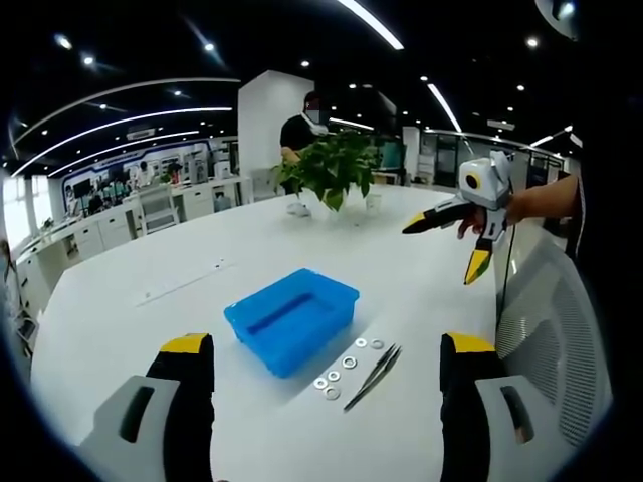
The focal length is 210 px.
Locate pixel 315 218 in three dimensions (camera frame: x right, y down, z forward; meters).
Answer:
(-0.040, -0.094, 0.840)

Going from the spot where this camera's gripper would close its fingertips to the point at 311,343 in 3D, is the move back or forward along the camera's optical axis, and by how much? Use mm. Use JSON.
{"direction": "forward", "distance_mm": 131}

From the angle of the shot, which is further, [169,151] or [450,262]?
[169,151]

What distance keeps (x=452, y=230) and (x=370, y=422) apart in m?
0.729

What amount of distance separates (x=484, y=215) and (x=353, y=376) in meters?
0.298

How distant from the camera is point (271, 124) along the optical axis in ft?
9.399

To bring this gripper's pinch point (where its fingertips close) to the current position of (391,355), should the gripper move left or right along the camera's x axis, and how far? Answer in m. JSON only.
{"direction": "right", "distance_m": 0.086}

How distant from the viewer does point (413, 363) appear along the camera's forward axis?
9.22 inches

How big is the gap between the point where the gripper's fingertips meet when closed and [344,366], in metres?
0.162

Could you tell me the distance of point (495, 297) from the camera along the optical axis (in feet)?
1.075

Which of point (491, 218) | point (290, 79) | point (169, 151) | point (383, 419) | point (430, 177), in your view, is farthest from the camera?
point (430, 177)

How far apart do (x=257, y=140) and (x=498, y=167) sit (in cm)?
350.1

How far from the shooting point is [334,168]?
61.4 centimetres

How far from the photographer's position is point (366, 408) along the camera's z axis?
7.14 inches

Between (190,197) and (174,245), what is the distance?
81.33 inches

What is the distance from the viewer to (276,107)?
284.1 cm

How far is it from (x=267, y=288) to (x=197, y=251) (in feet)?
1.281

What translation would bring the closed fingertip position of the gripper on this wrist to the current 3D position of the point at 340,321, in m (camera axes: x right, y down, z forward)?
(0.017, 0.056, 0.173)

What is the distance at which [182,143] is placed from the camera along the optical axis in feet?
15.018

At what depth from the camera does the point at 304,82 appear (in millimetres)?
3033

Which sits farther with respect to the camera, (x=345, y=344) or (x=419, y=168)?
(x=419, y=168)

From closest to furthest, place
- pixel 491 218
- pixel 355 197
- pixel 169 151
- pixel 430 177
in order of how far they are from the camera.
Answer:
1. pixel 491 218
2. pixel 355 197
3. pixel 169 151
4. pixel 430 177

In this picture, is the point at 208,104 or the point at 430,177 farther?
the point at 430,177

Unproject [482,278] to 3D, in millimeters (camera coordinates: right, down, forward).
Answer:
(370, 86, 396)

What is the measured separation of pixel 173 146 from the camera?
4424mm

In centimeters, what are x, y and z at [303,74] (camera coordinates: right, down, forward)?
(-40.6, -307.0, 299.6)

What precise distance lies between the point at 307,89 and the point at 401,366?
412.6 cm
